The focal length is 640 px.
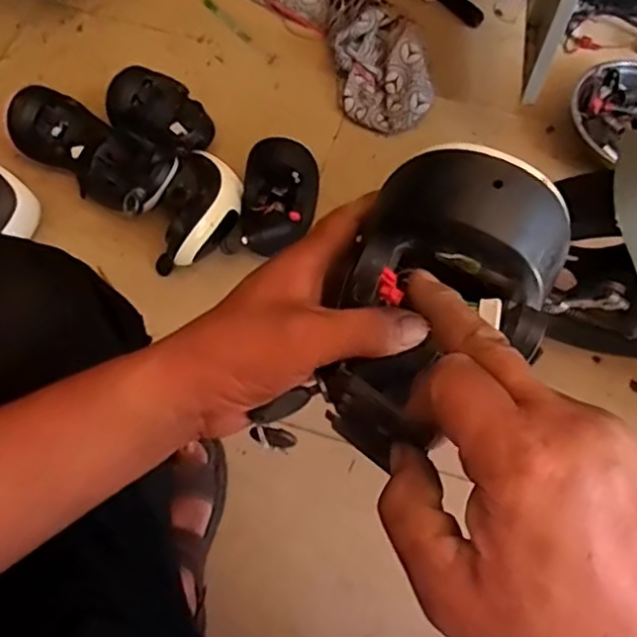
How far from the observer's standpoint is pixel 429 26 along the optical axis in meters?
1.13

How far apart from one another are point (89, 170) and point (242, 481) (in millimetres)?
469

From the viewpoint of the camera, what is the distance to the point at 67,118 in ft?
3.14

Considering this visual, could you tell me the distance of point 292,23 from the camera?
3.648 feet

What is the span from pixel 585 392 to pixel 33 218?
796 mm

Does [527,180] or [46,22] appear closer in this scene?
[527,180]

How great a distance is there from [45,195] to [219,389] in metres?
0.78

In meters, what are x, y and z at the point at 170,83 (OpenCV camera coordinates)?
(-0.221, -0.352, 0.948)

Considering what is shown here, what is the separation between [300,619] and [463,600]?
0.60 metres

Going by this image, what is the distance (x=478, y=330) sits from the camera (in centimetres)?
26.0

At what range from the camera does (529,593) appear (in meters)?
0.21

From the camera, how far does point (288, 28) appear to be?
1107 mm

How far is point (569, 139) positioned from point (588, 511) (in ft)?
2.98

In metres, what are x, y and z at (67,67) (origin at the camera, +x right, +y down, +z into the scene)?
(-0.434, -0.435, 1.105)

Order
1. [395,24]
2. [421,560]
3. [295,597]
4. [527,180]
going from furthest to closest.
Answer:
[395,24]
[295,597]
[527,180]
[421,560]

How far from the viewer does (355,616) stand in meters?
0.75

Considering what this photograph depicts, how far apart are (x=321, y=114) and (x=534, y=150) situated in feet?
1.16

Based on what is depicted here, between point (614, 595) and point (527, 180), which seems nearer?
point (614, 595)

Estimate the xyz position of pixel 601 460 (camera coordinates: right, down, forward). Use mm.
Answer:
(96, 48, 214)

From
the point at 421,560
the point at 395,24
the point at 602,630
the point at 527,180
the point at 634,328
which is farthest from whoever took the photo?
the point at 395,24

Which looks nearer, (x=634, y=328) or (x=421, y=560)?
(x=421, y=560)

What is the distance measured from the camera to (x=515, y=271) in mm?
303

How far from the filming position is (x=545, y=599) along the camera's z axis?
206 mm
